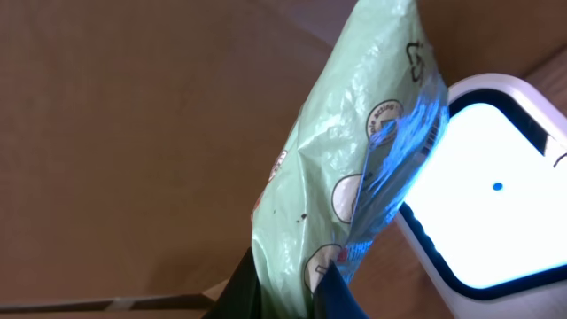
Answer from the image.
the surface at (x=225, y=244)/the surface at (x=196, y=115) farther from lens	surface at (x=225, y=244)
the surface at (x=124, y=127) camera distance (cm)	18.8
camera range to the surface at (x=18, y=103) (cm)	16.1
